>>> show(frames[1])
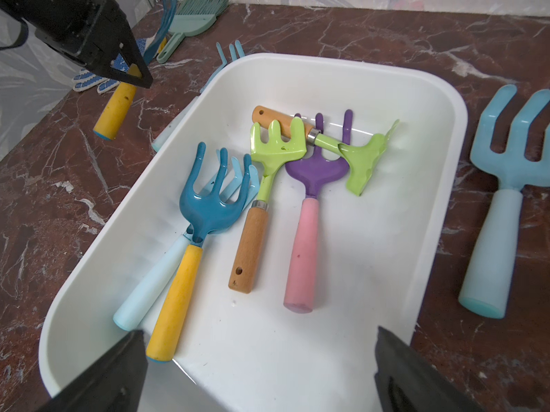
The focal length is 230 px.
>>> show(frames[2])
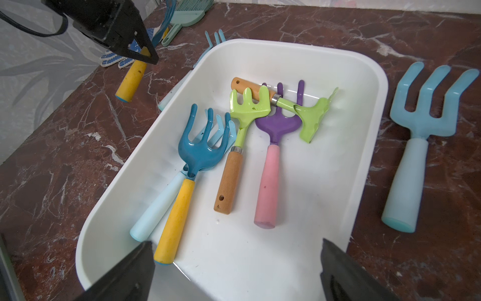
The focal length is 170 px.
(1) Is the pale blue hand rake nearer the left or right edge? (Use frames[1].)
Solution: right
